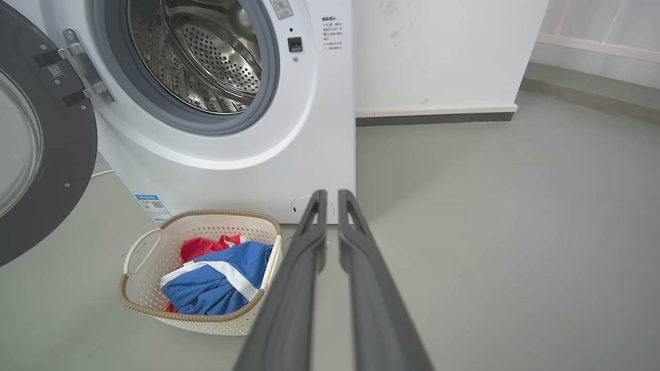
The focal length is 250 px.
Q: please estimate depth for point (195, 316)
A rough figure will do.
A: around 0.42m
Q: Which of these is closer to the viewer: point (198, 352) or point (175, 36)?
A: point (198, 352)
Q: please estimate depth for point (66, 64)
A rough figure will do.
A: around 0.43m
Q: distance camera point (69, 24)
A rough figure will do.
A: around 0.43m
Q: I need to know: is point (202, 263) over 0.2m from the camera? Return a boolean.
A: true
